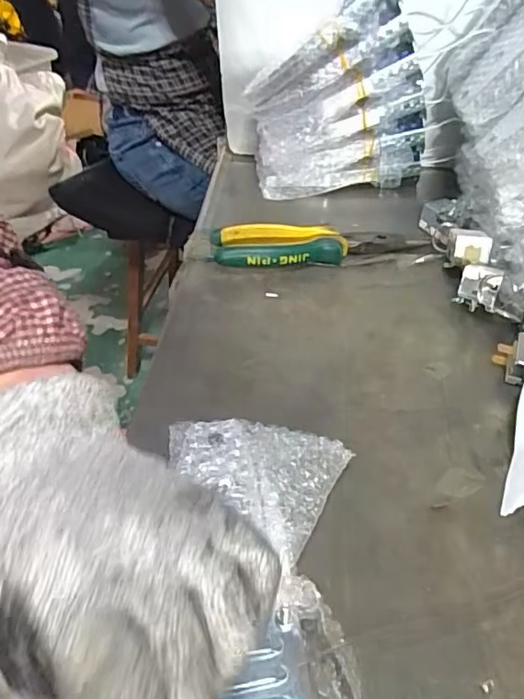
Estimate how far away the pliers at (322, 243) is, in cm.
46.4
